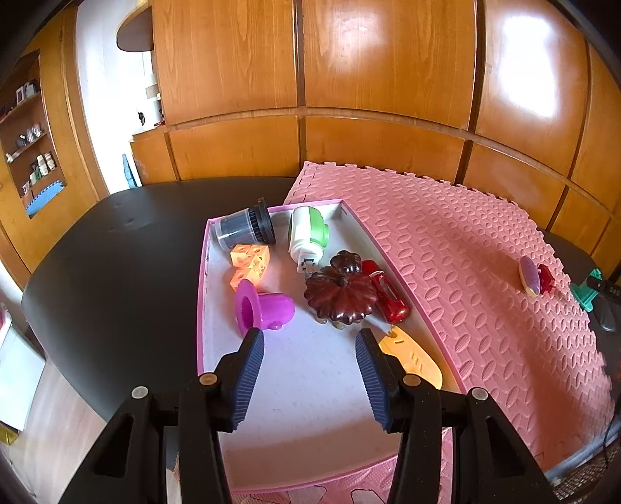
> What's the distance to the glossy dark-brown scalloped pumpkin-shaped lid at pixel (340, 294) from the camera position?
About 196 mm.
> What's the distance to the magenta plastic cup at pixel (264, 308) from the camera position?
About 186 mm.
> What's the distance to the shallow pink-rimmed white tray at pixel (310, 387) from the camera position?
About 173 mm.
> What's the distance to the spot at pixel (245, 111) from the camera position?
About 446 mm.
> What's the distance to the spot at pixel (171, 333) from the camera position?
About 237 mm.
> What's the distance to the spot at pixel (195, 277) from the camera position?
About 300 mm.
